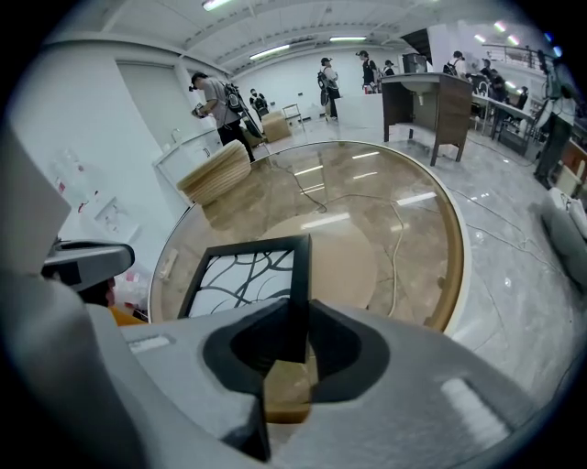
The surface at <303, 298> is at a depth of 4in.
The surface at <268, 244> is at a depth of 5in.
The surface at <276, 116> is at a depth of 109in.
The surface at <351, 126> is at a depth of 88in.
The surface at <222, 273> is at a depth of 6in.
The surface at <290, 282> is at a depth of 5in.
